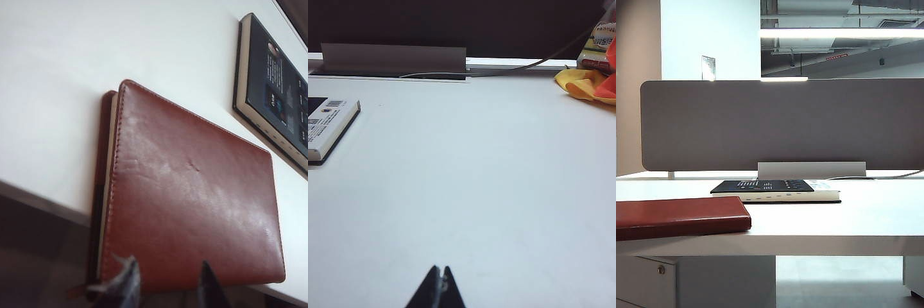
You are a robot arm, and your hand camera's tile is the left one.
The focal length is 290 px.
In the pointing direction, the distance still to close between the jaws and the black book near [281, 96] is 36 centimeters.
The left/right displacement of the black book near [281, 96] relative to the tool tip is 13 centimeters right.
